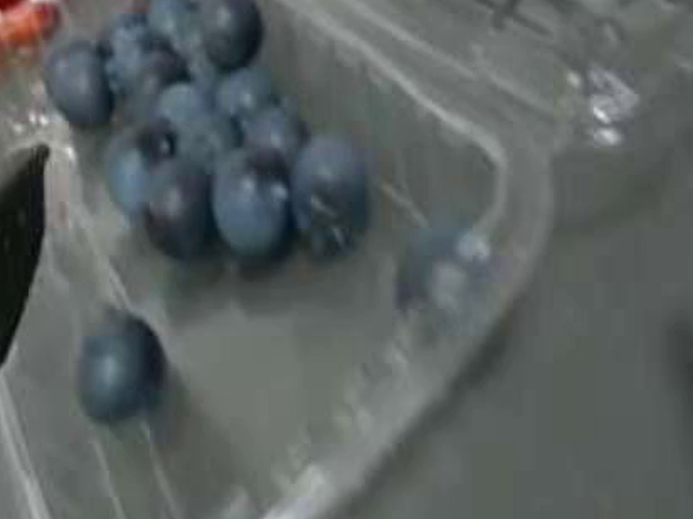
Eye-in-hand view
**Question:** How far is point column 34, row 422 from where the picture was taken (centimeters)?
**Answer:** about 21.8 cm

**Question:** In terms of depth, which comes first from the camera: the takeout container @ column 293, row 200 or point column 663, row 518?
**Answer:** point column 663, row 518

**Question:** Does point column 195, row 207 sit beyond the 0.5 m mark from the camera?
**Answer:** no

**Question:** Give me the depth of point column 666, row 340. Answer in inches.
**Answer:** about 6.2 in

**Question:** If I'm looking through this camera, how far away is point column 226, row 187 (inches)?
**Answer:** about 7.8 in

